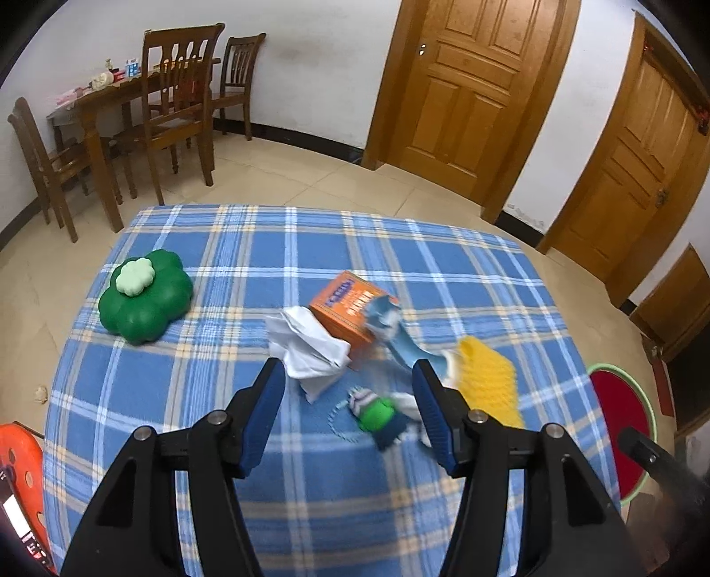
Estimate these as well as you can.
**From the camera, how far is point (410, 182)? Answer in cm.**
Estimated at 171.8 cm.

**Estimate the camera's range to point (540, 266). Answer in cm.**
The camera is 140.8 cm from point (540, 266).

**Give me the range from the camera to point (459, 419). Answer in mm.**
Maybe 75 mm.

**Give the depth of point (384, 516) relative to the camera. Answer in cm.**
13.1 cm.

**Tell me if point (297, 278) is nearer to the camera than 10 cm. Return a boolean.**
false

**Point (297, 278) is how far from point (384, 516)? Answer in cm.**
About 20.8 cm, straight-line.

